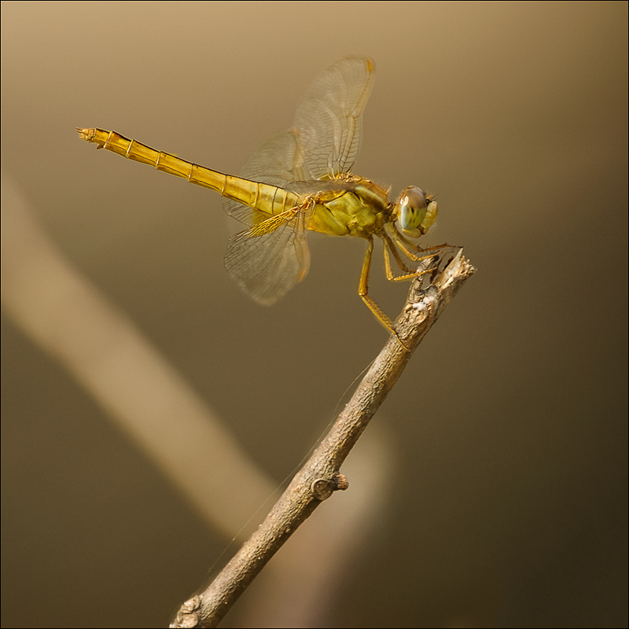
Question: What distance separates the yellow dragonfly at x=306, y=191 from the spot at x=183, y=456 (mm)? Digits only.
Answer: 53

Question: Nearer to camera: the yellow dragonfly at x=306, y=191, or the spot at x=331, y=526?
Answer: yellow dragonfly at x=306, y=191

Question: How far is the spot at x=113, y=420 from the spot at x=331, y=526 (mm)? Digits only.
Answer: 36

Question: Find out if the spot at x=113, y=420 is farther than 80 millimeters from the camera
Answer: Yes

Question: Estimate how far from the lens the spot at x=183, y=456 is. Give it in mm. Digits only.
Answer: 119

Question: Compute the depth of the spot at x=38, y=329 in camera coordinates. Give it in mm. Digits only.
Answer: 116

